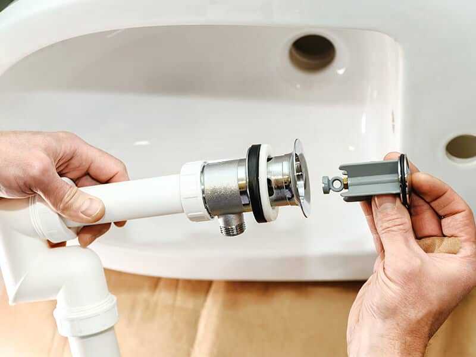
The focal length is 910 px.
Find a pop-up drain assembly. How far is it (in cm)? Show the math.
Position in the image: (203, 194)
Opposite edges: (37, 215), (308, 177)
Size in the image = sqrt((308 - 37)^2 + (215 - 177)^2) = 274 px
True size: about 21.6 cm
Distance from the camera = focal length * true size / size in the image = 910 * 21.6 / 274 = 71.7 cm
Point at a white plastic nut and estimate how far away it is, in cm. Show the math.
Position in the image: (50, 221)
Opposite edges: (33, 196), (63, 241)
Size in the image = sqrt((63 - 33)^2 + (241 - 196)^2) = 54 px
True size: about 4.7 cm
Distance from the camera = focal length * true size / size in the image = 910 * 4.7 / 54 = 79.2 cm
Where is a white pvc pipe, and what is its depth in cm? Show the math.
Position in the image: (137, 199)
Opposite edges: (63, 219), (179, 191)
Size in the image = sqrt((179 - 63)^2 + (219 - 191)^2) = 119 px
True size: about 9.8 cm
Distance from the camera = focal length * true size / size in the image = 910 * 9.8 / 119 = 74.9 cm
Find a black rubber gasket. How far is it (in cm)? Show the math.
Position in the image: (254, 182)
Opposite edges: (251, 145), (258, 222)
Size in the image = sqrt((258 - 251)^2 + (222 - 145)^2) = 77 px
True size: about 6.0 cm
Distance from the camera = focal length * true size / size in the image = 910 * 6.0 / 77 = 70.9 cm
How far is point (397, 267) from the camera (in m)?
0.685
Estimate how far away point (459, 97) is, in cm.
79.4
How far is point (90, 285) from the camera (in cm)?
79.0
